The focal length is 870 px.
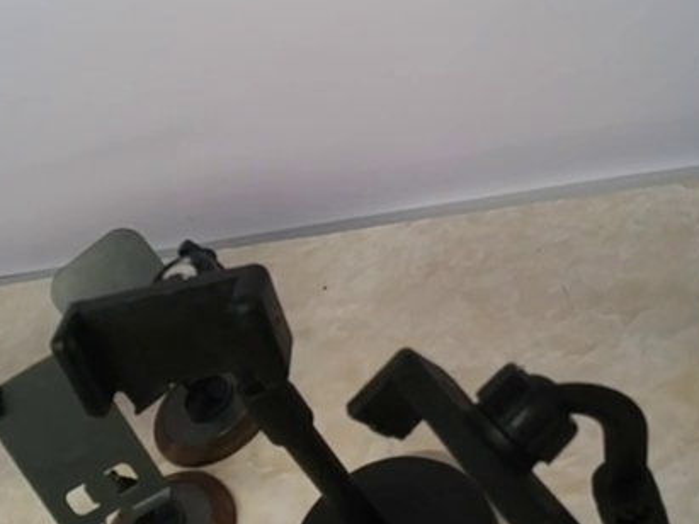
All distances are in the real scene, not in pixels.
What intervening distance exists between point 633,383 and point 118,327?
286mm

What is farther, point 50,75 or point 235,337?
point 50,75

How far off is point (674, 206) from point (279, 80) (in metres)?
0.29

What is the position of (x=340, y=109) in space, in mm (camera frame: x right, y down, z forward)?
(-6, -111, 628)

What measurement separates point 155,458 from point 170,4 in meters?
0.32

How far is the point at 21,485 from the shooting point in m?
0.61

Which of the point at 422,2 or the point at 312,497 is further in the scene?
the point at 422,2

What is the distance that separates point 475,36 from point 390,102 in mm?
85

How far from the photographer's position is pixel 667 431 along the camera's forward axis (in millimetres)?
417

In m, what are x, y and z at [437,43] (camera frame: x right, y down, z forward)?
(0.058, -0.145, 0.565)

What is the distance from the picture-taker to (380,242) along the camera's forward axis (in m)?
0.63

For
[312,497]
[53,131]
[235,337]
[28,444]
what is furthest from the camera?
[53,131]

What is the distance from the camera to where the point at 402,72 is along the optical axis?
0.59 meters

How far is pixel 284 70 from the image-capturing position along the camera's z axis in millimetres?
616

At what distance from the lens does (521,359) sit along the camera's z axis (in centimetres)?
49.5

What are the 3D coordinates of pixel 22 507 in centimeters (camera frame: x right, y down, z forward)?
(-23.5, 17.5, 58.7)

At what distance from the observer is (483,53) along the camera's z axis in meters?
0.56

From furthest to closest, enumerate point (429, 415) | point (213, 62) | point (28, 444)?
point (213, 62) → point (28, 444) → point (429, 415)

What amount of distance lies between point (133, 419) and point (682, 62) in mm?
444

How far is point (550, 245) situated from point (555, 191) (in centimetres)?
7.2

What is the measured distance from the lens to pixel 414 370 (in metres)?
0.23

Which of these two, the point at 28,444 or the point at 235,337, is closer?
the point at 235,337

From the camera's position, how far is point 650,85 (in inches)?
21.32
